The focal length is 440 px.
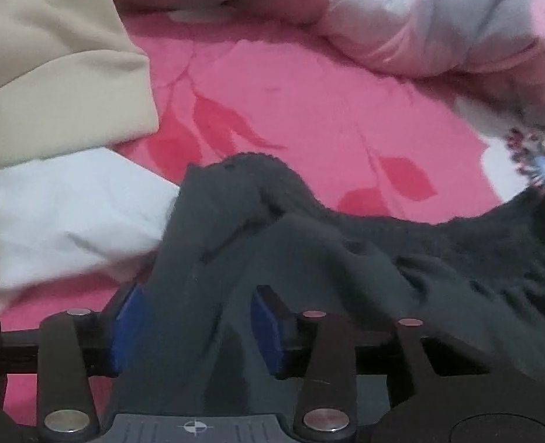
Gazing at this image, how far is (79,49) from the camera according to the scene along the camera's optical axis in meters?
0.247

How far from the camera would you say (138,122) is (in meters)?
0.266

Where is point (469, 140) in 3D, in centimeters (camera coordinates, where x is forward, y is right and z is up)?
(39.1, 19.4, 7.4)

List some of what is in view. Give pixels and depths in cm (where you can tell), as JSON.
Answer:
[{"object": "dark grey garment", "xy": [399, 268]}, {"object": "white cloth", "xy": [73, 216], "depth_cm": 17.5}, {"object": "pink floral bedspread", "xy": [312, 98], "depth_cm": 35.7}]

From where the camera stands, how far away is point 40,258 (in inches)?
6.47

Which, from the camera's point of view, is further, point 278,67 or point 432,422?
point 278,67

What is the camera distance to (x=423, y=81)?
43.4 cm

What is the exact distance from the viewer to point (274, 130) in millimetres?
311

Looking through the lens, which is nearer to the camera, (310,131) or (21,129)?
(21,129)

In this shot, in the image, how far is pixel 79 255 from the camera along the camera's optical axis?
0.560 feet

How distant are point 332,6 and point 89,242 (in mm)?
338

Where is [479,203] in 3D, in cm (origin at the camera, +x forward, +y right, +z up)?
(32.9, 17.0, 1.2)

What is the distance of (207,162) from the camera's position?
10.59 inches

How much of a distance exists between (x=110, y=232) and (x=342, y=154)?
191mm

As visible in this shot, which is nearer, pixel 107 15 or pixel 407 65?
pixel 107 15

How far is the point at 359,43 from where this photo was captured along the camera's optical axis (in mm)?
406

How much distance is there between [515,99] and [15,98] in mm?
509

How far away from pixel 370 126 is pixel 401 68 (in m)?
0.109
